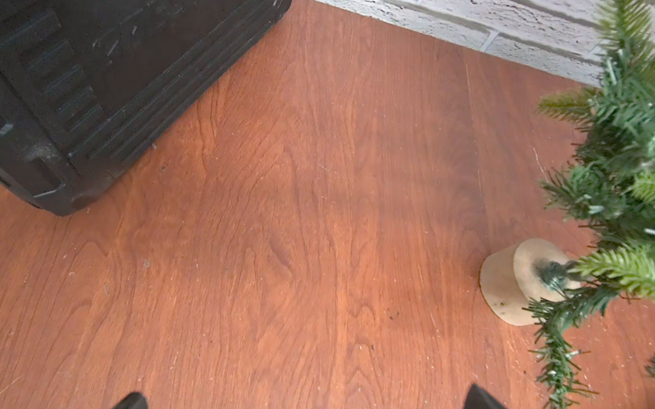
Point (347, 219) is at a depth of 340 millimetres.
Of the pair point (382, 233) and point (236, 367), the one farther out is point (382, 233).
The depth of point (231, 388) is 253 millimetres.
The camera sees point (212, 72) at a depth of 325 millimetres.
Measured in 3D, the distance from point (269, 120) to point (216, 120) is 58 millimetres.
